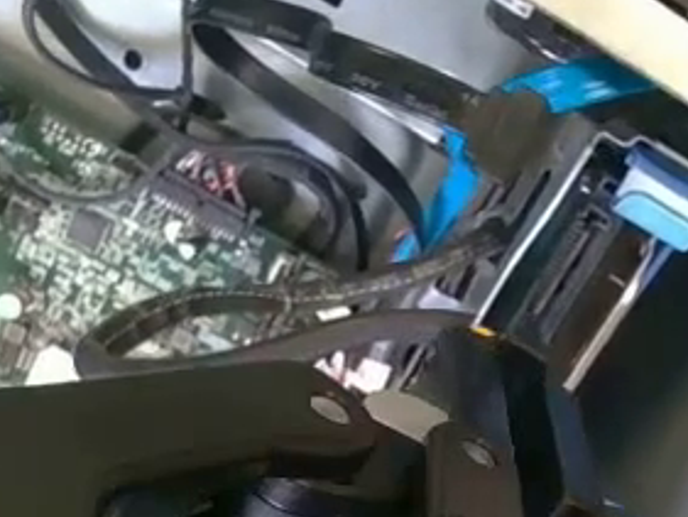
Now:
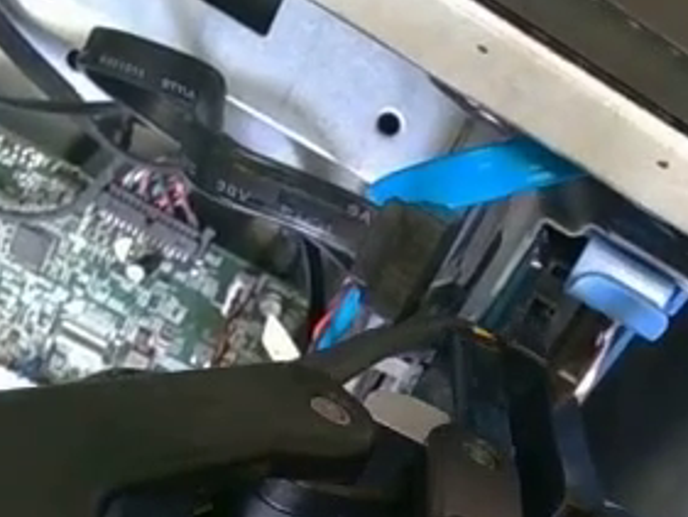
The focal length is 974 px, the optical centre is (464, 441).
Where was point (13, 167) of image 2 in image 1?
[73, 157]
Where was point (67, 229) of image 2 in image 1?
[121, 213]
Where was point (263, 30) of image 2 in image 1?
[335, 1]
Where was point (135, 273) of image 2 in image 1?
[186, 251]
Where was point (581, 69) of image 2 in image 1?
out of view
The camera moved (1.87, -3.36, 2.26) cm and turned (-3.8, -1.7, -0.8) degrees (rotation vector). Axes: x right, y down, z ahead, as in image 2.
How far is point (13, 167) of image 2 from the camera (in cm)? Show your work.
Match in image 1: (73, 157)
Lens distortion: small
With the camera's turn undone = (73, 157) rotated by (3.8, 1.7, 0.8) degrees = (102, 84)
Parallax in x = 102 - 13 = 89 px
Pixels from centre = 102 - 464 = -362 px
Depth = (focal length × move right - pixels from centre × move ahead) / parallax = (974 × 1.87 - (-362) × 2.26) / 89 = (1821.38 - (-818.12)) / 89 = 2639.5 / 89 = 29.7 cm
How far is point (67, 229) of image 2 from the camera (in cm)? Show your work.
Match in image 1: (121, 213)
Lens distortion: small
With the camera's turn undone = (121, 213) rotated by (3.8, 1.7, 0.8) degrees = (151, 142)
Parallax in y = 142 - 229 = -87 px
Pixels from centre = 142 - 441 = -299 px
Depth = (focal length × move down - pixels from centre × move ahead) / parallax = (974 × (-3.36) - (-299) × 2.26) / (-87) = (-3272.64 - (-675.74)) / (-87) = -2596.9 / (-87) = 29.8 cm
